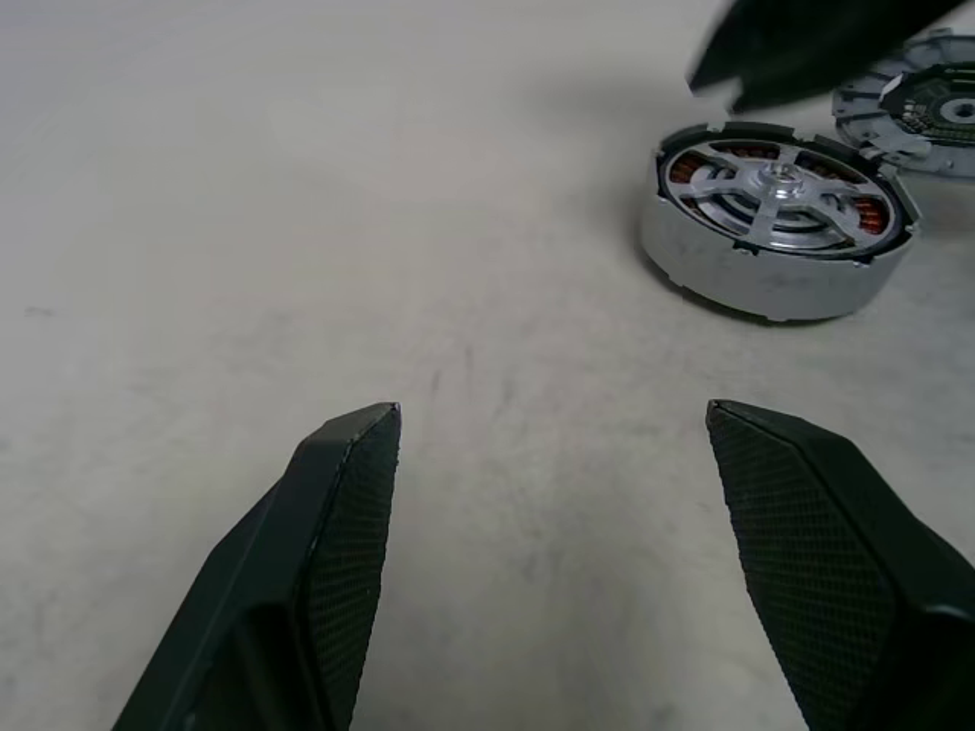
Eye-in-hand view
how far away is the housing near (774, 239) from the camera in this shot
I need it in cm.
Depth: 20.0cm.
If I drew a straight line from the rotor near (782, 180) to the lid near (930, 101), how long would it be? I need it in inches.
It comes to 3.1in.
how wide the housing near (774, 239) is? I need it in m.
0.089m
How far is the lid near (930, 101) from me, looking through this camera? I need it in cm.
22.9cm or so.
